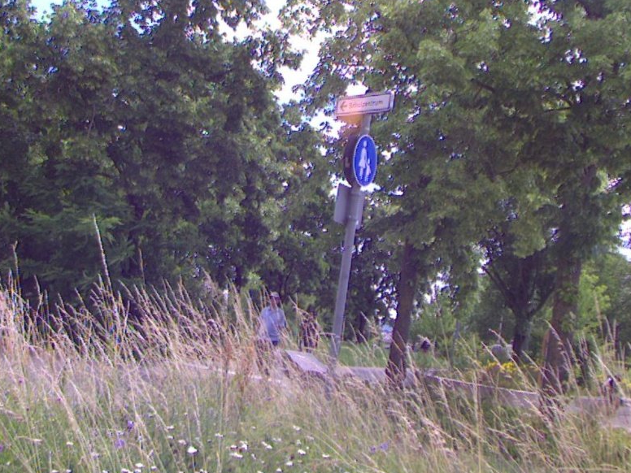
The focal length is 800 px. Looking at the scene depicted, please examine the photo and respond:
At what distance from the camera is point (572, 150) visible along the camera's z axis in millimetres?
12055

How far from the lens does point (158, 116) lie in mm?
17922

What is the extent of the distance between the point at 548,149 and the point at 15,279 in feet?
36.0

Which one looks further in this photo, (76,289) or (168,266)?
(168,266)

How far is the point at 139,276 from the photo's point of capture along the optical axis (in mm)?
18342

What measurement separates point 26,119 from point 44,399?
15008 mm

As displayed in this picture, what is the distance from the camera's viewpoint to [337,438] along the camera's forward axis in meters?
5.94

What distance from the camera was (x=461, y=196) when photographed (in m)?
10.5

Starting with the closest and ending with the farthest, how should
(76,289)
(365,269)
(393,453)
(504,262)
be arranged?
(393,453)
(76,289)
(504,262)
(365,269)

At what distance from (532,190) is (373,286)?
35.3m

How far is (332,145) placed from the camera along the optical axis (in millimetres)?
16631

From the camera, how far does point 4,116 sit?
1757 centimetres

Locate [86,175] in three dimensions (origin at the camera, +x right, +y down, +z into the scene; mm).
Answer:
(-5407, -1380, 18588)

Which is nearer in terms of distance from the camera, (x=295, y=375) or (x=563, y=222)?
(x=295, y=375)

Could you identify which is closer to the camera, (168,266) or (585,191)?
(585,191)

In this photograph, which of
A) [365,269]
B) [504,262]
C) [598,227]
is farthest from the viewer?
[365,269]

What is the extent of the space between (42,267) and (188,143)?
6.27 metres

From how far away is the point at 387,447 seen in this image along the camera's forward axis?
5.88m

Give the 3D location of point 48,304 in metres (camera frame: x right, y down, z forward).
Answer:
(-5.49, 1.33, 15.93)

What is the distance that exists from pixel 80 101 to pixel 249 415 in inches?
574

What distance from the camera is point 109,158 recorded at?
19.3 metres

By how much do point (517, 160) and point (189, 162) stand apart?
7604 mm

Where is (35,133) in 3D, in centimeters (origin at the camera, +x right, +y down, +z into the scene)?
(-668, -237, 1874)
